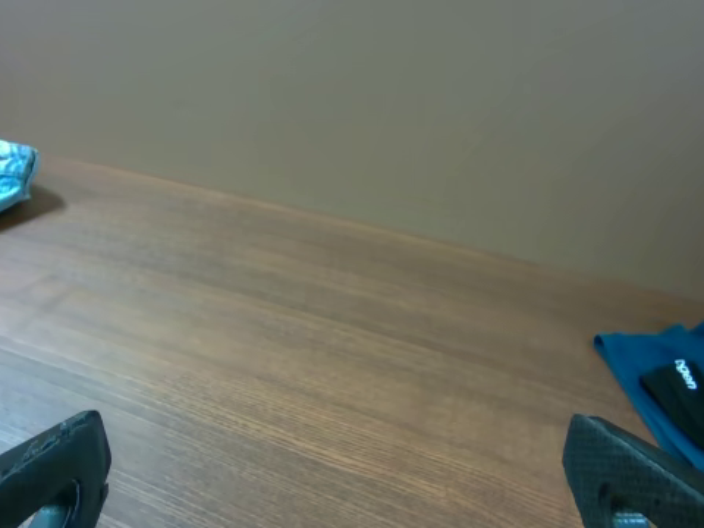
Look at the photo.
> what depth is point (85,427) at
8.6 centimeters
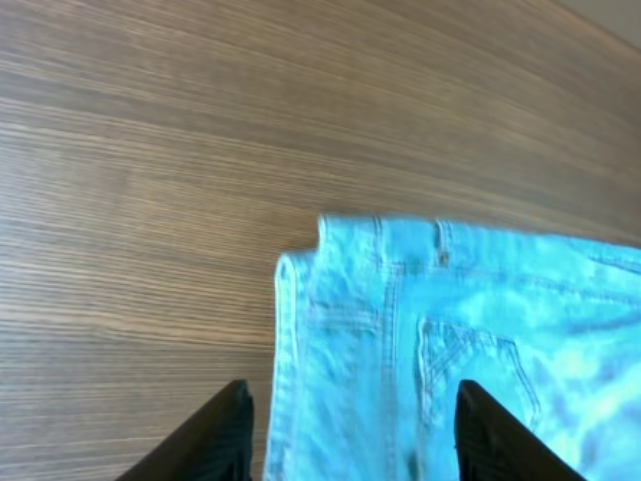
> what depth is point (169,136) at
30.7 centimeters
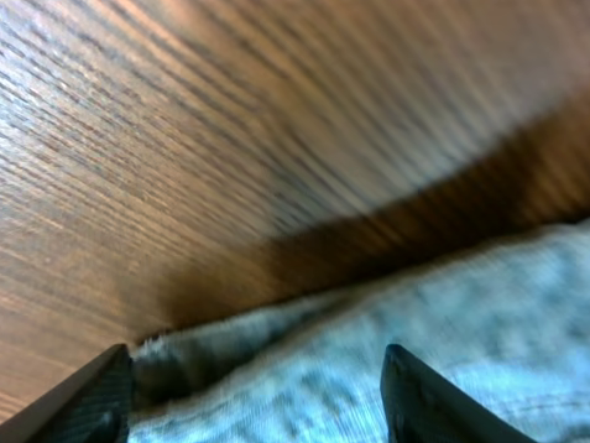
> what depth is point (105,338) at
10.8 centimeters
